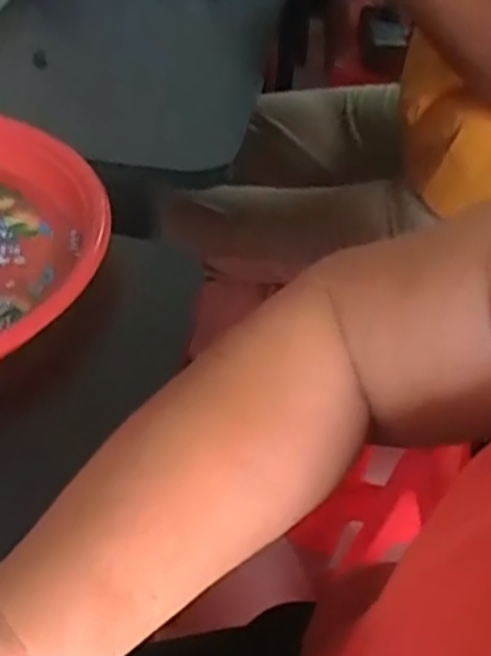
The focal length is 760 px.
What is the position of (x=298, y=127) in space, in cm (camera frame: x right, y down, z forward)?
(6.2, -23.4, 95.2)

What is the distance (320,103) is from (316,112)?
12mm

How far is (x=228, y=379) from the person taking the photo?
314 mm

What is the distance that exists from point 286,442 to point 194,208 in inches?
22.28

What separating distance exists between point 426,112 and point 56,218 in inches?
15.88

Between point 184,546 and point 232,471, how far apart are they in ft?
0.116

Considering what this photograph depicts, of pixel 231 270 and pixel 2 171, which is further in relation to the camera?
pixel 231 270

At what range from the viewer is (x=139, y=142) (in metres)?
0.892

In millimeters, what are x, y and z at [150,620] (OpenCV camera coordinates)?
(-33, 103, 255)

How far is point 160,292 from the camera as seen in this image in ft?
1.601

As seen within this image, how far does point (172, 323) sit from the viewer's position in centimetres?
50.0

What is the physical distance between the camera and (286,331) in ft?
1.061

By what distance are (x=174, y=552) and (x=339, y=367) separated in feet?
0.338

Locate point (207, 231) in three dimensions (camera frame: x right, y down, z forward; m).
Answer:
(-0.042, -0.102, 0.852)

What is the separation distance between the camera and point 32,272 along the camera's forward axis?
436 millimetres

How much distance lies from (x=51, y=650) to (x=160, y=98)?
2.252 feet

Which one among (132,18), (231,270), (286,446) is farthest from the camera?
(231,270)

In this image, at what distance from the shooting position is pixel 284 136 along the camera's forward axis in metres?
0.956

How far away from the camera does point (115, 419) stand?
1.688ft

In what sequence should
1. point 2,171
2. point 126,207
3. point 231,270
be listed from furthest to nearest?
1. point 231,270
2. point 126,207
3. point 2,171

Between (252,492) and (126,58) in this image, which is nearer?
(252,492)

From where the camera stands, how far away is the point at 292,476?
0.303 meters

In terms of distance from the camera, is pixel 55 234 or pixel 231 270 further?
pixel 231 270
